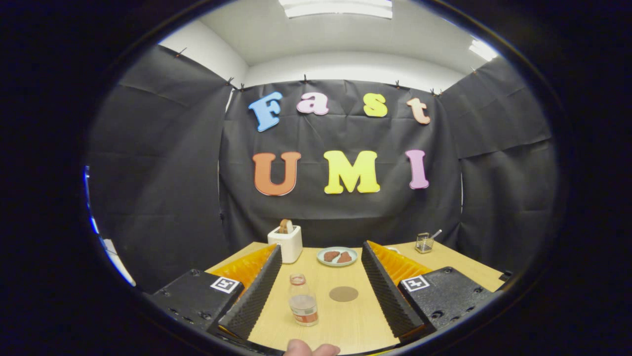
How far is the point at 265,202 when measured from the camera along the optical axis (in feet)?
3.020

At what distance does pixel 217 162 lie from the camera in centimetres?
91.0

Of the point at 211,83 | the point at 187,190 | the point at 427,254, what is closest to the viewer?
the point at 427,254

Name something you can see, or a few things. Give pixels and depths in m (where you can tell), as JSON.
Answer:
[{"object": "round brown coaster", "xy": [343, 293], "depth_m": 0.389}, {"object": "small clear bottle", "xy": [302, 300]}, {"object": "little wire basket", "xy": [424, 242]}, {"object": "white toaster", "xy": [286, 243], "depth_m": 0.622}, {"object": "pale wooden table", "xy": [345, 316]}, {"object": "plate", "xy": [337, 256], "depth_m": 0.695}]

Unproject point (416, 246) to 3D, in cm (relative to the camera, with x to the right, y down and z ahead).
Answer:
(51.7, 40.9, 66.9)

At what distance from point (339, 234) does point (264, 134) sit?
89.0 centimetres

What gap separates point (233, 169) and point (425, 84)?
6.945ft

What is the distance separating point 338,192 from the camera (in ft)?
3.057

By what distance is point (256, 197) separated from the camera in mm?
926

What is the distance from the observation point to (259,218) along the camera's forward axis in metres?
0.905

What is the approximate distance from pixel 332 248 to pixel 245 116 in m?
1.186

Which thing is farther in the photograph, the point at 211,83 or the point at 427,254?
the point at 211,83

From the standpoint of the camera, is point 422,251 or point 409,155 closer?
point 422,251

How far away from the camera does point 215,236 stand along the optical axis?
0.797 meters

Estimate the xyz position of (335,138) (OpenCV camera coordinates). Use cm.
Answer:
(9.3, -31.1, 99.0)

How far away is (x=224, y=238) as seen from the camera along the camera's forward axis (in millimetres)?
870

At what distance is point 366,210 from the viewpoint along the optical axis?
90.0 cm

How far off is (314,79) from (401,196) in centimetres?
121.3
